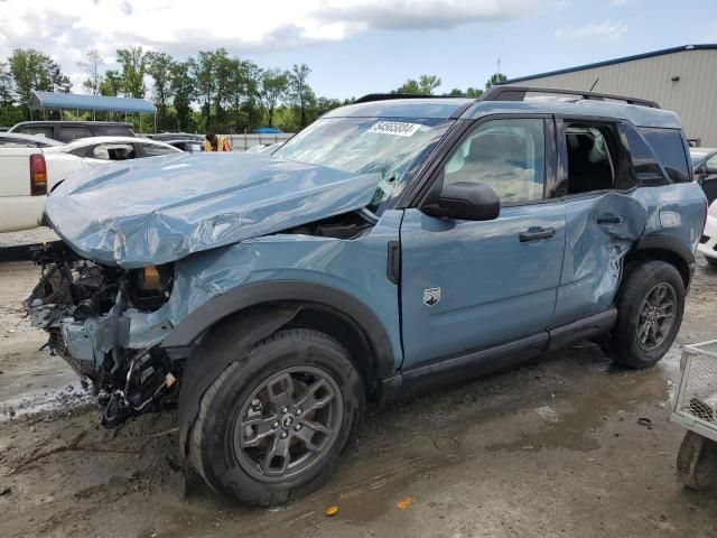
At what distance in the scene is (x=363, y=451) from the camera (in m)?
3.20

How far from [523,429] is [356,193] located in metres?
1.81

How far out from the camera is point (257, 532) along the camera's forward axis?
2520mm

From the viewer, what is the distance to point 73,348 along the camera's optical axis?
247 centimetres

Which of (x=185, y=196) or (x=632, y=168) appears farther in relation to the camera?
(x=632, y=168)

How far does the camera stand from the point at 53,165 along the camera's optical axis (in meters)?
8.03

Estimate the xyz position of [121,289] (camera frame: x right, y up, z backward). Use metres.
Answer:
(-1.04, -0.09, -2.55)

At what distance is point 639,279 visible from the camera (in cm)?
409

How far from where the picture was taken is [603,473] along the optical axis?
10.1ft

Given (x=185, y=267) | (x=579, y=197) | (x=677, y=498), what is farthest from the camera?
(x=579, y=197)

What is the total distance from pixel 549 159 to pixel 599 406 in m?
1.67

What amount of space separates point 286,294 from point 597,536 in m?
1.74

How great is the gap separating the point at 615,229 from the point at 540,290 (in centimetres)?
83

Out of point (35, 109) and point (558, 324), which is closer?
point (558, 324)

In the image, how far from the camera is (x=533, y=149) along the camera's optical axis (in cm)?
346

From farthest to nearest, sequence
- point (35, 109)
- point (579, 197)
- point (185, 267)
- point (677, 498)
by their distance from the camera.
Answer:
point (35, 109) → point (579, 197) → point (677, 498) → point (185, 267)

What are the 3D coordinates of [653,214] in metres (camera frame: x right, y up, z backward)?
(2.06, 0.38, -4.06)

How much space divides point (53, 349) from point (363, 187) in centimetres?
181

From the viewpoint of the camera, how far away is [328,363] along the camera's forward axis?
2.63 metres

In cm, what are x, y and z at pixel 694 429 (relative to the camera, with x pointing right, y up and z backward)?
(153, -73, -264)

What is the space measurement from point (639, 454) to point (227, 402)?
7.68 ft

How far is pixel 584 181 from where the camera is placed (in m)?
3.82
